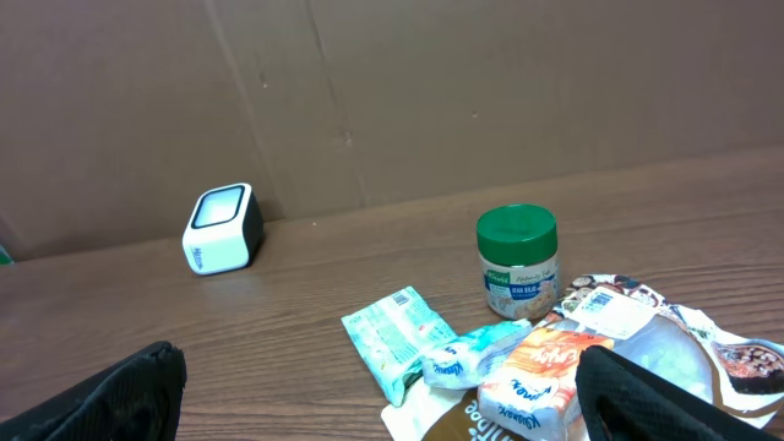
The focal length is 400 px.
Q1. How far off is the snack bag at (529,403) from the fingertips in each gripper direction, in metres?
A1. right 0.073 metres, down 0.102 metres, forward 0.076 metres

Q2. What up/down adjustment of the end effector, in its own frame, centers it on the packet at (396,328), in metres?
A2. down 0.160 metres

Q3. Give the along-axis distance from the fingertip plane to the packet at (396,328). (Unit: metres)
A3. 0.203 metres

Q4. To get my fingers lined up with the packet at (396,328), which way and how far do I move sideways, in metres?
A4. right 0.005 metres

